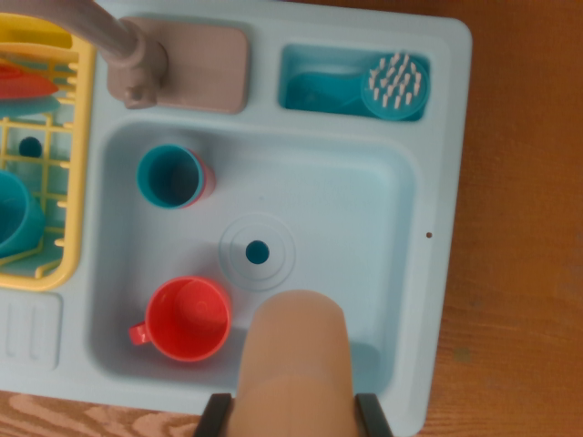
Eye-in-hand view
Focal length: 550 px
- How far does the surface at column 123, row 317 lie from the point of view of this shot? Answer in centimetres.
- 41 cm.
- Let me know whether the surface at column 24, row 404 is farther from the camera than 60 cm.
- Nope.
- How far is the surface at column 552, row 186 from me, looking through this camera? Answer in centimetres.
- 44 cm.
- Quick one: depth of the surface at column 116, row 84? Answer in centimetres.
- 33 cm.
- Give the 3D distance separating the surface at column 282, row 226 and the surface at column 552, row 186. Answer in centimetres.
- 21 cm.
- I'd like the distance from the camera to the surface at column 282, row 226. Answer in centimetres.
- 41 cm.
